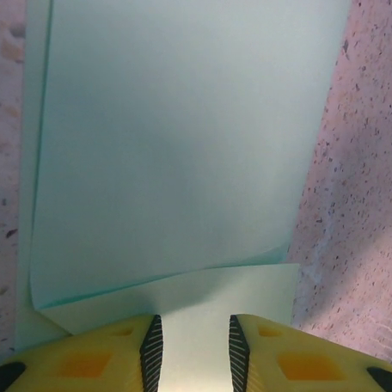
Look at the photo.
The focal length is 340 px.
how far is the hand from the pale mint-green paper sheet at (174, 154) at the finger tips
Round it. 5cm
